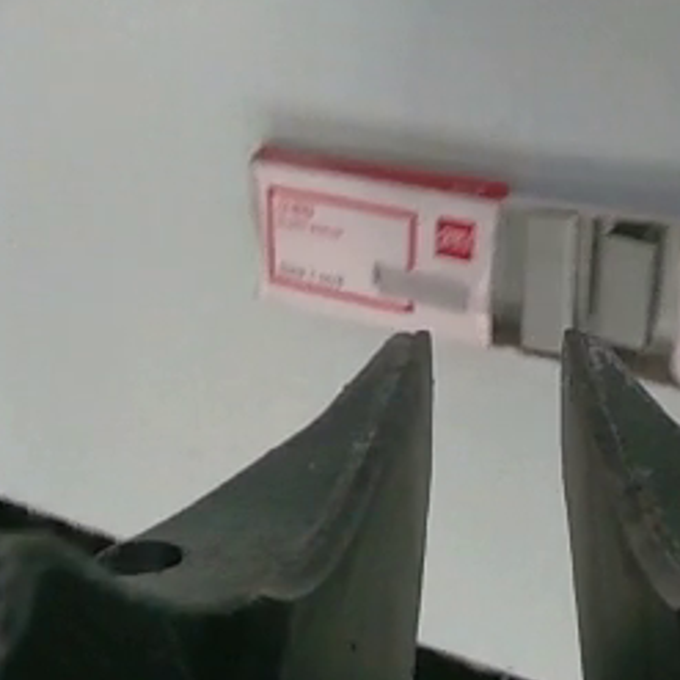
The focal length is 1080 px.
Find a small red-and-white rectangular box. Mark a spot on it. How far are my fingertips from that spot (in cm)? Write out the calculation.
Where the fingertips would meet: pixel (493, 354), depth ≈ 14.9 cm
Small red-and-white rectangular box: pixel (474, 260), depth ≈ 25.6 cm
Ahead = object depth − fingertip depth = 25.6 − 14.9 = 10.7 cm
Right of the fingertips ≈ -0.5 cm
Down from the fingertips ≈ -1.0 cm
Total distance = √(ahead² + right² + down²) = √(10.7² + (-0.5)² + (-1.0)²) = 10.8 cm
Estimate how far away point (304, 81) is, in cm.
27.0
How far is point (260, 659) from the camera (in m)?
0.049
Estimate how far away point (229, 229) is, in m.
0.294
